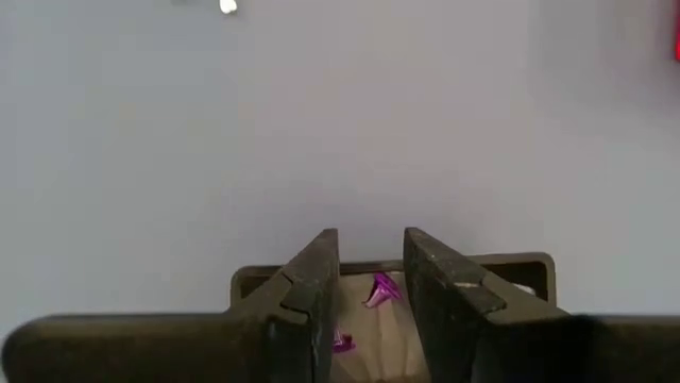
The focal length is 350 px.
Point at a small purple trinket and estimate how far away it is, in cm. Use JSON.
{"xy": [386, 288], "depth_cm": 20.5}
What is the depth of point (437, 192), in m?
0.216
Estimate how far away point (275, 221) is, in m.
0.203
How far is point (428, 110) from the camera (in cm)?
21.8
